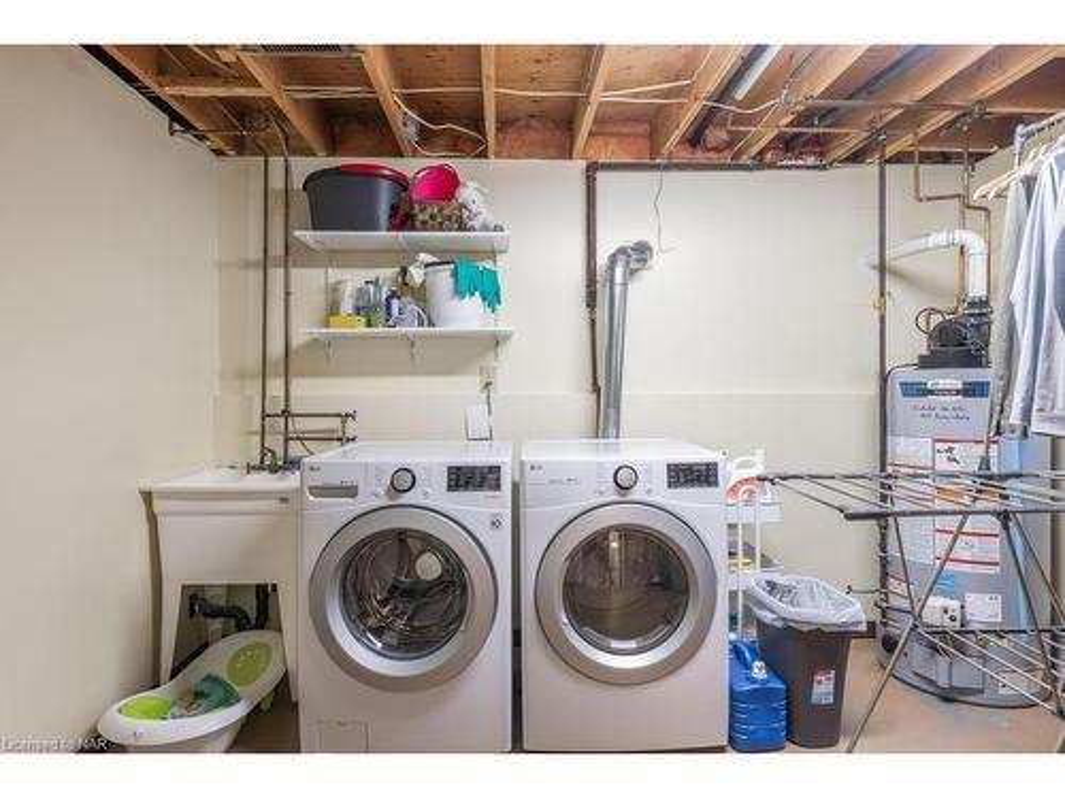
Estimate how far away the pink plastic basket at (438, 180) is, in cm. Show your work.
Endpoints: (409, 182), (461, 182)
True span ~ 23.3 cm
Span in pixels = 461 - 409 = 52 px
Focal length ~ 560 px
Distance from the camera = focal length * true span / span in pixels = 560 * 23.3 / 52 = 250.9 cm
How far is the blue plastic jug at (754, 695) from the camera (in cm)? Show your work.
Endpoints: (749, 640), (748, 753)
True span ~ 38.3 cm
Span in pixels = sqrt((749 - 748)**2 + (753 - 640)**2) = 113 px
Distance from the camera = focal length * true span / span in pixels = 560 * 38.3 / 113 = 189.8 cm
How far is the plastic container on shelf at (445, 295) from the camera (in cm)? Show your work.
Endpoints: (451, 263), (451, 328)
True span ~ 29.9 cm
Span in pixels = 328 - 263 = 65 px
Distance from the camera = focal length * true span / span in pixels = 560 * 29.9 / 65 = 257.6 cm
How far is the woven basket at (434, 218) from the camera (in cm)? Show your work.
Endpoints: (411, 216), (463, 216)
True span ~ 23.1 cm
Span in pixels = 463 - 411 = 52 px
Distance from the camera = focal length * true span / span in pixels = 560 * 23.1 / 52 = 248.8 cm
